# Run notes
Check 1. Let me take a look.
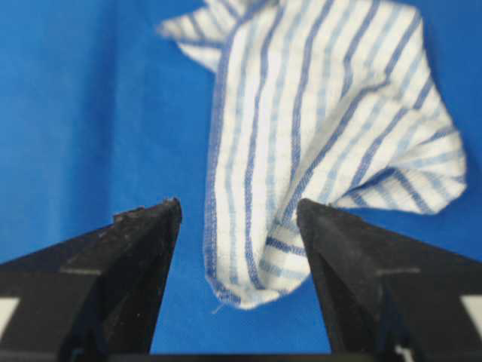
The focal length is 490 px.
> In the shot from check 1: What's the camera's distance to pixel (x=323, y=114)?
About 0.298 metres.
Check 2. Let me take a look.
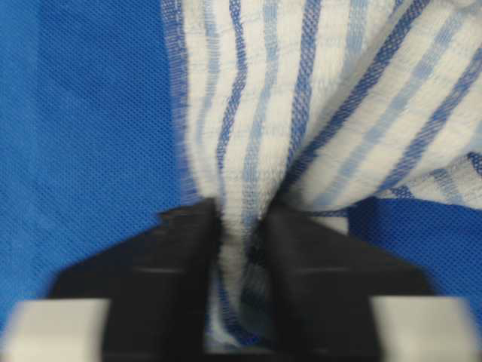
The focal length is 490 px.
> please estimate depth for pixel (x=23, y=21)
About 0.190 metres.
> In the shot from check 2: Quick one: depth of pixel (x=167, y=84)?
About 0.184 metres.
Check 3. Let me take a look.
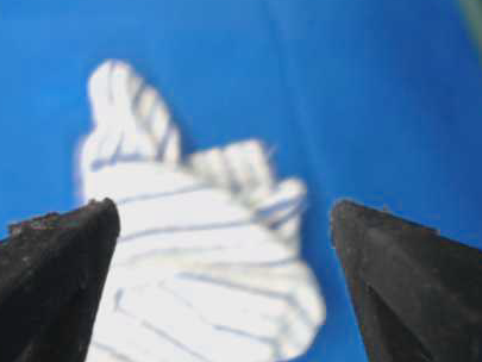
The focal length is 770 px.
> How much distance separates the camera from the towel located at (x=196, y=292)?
About 0.482 metres.
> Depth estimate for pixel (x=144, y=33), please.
About 0.562 metres.
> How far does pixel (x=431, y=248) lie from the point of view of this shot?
About 0.112 metres.
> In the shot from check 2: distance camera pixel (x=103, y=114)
About 0.185 metres.
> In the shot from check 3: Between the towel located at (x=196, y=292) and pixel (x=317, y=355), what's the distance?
About 0.088 metres.
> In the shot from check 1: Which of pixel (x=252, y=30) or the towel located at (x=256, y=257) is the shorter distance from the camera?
The towel located at (x=256, y=257).
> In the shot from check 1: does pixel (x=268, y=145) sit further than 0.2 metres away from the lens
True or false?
True.
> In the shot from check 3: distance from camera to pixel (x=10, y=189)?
About 0.498 metres.
